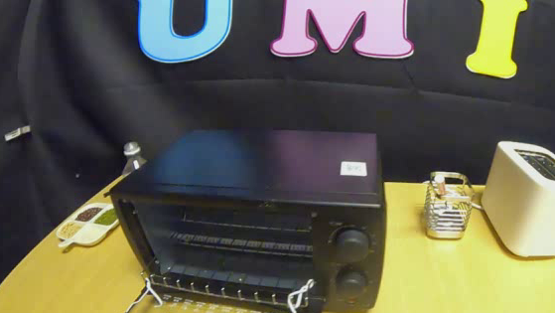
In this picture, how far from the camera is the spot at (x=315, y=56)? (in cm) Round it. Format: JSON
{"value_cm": 78}

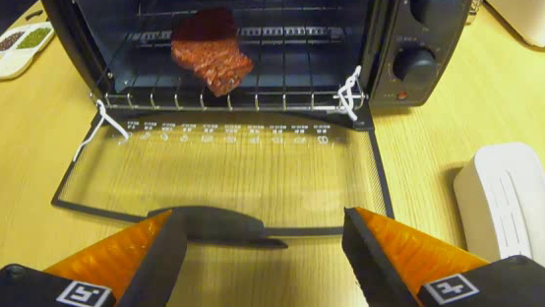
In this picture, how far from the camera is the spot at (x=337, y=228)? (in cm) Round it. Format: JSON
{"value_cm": 24}

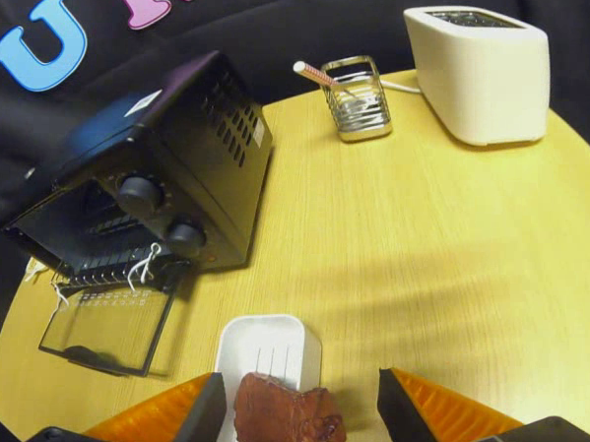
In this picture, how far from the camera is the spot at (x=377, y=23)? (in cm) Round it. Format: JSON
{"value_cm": 57}

